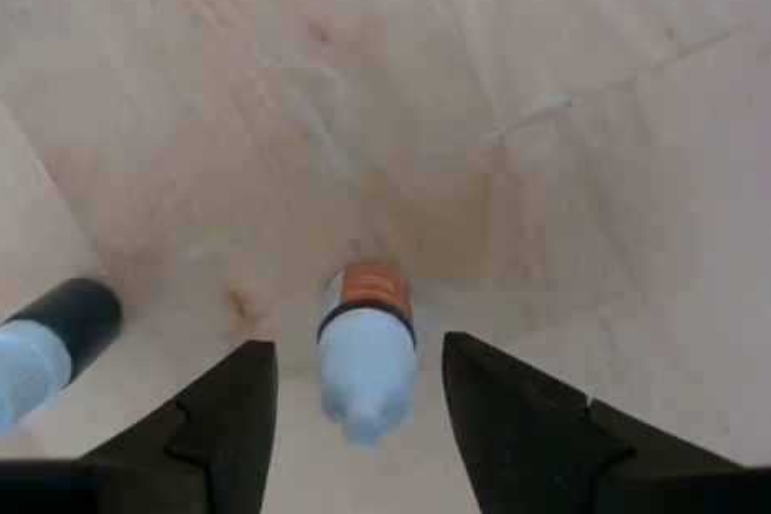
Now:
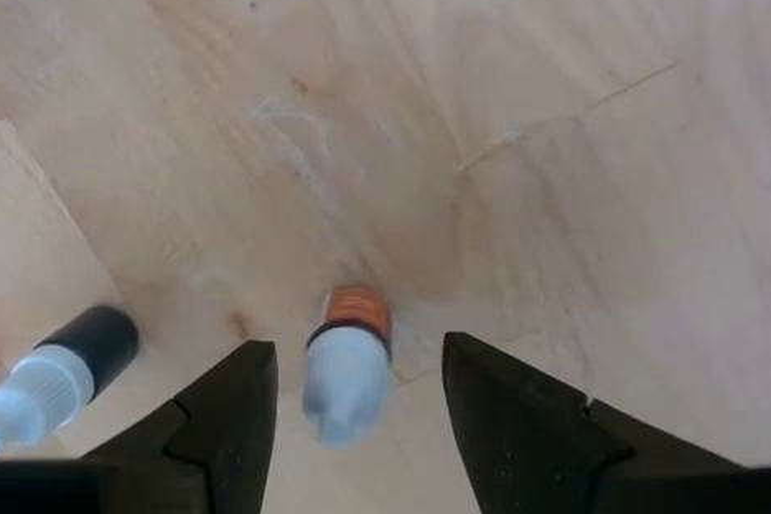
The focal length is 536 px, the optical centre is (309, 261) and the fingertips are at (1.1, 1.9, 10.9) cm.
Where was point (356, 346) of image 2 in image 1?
[378, 329]
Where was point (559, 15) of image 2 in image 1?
out of view
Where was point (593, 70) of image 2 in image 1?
[652, 28]
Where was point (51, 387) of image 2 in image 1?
[22, 370]
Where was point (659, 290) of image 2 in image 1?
[698, 279]
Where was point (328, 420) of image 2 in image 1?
[350, 412]
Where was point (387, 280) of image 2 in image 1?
[406, 260]
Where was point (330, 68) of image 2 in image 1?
[354, 14]
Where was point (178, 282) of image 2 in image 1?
[171, 254]
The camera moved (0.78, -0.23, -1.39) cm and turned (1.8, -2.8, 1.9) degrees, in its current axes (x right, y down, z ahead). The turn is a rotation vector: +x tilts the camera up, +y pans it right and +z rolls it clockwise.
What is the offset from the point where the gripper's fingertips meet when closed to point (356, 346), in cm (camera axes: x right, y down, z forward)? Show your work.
Match in image 1: (378, 329)
Lens distortion: small
With the camera's turn undone = (378, 329) rotated by (-1.8, 2.8, -1.9) degrees = (408, 344)
Shift in x = 408 - 356 = 52 px
Pixels from centre = 408 - 309 = 99 px
Depth = (focal length × move right - pixels from centre × move ahead) / shift = (536 × 0.78 - 99 × (-1.39)) / 52 = (418.08 - (-137.61)) / 52 = 555.69 / 52 = 10.7 cm
Right of the camera = (x - centre x) × depth / focal length = (356 - 309) × 10.7 / 536 = 0.9 cm
Down from the camera = (y - centre y) × depth / focal length = (346 - 261) × 10.7 / 536 = 1.7 cm
From the fingertips = (right, down, depth) - fingertips = (0.9, 1.7, 10.7) - (1.1, 1.9, 10.9) = (-0.2, -0.2, -0.2) cm
Between the fingers? yes
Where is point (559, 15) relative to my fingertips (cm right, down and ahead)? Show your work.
Match in image 1: out of view, so can't triangulate
Depth by eye ≈ 10.8 cm
Right of the camera = (x - centre x) × depth / focal length = (559 - 309) × 10.8 / 536 = 5.0 cm
Down from the camera = (y - centre y) × depth / focal length = (15 - 261) × 10.8 / 536 = -5.0 cm
From the fingertips = (right, down, depth) - fingertips = (5.0, -5.0, 10.8) - (1.1, 1.9, 10.9) = (3.9, -6.9, -0.1) cm
Between the fingers? no
